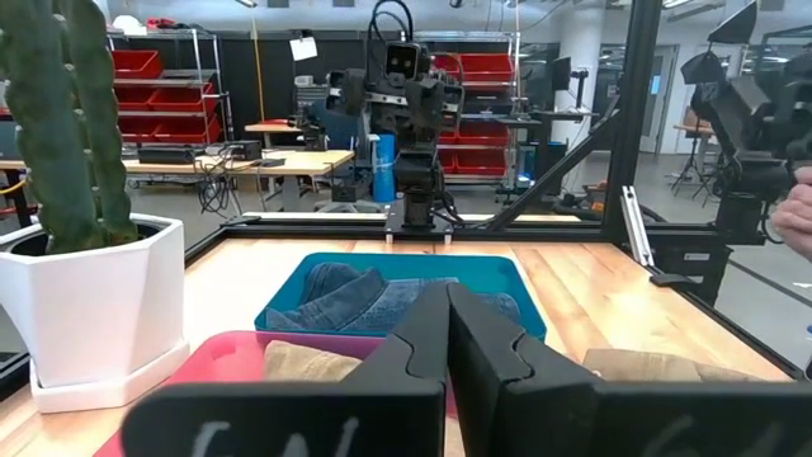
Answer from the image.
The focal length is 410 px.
Estimate the distance between the fingertips and the white pot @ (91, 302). Roughly is fine. Don't use digits. -> thirty-five centimetres
Quick check: fingertips to the blue bin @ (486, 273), along the approach axis, how far? Roughly is fine. Don't use digits. -> thirty-six centimetres
How far laterally do the gripper fingers have to travel to be aligned with the blue bin? Roughly is fine. Don't use digits. -> right eight centimetres
